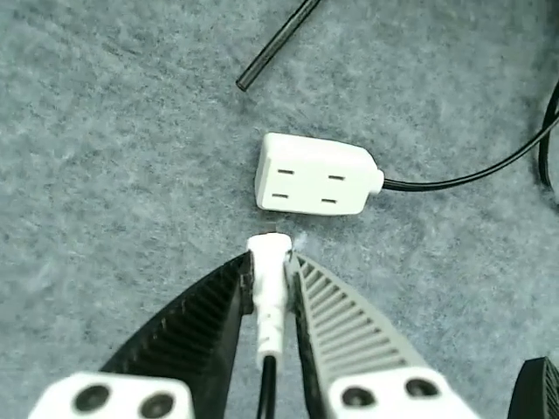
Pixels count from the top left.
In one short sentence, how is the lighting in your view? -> The scene is brightly lit, with the white objects looking washed out.
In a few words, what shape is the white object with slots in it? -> A rounded rectangular block
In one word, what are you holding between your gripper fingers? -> Plug
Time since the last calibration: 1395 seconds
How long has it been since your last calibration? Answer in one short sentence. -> It has been 1395 seconds since the last calibration.
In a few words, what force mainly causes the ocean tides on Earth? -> The Moon's gravity
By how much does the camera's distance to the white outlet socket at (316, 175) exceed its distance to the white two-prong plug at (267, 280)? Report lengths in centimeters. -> 3.7 centimetres
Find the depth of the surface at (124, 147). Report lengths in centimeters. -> 17.1 centimetres
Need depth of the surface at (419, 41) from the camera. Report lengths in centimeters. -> 19.0 centimetres
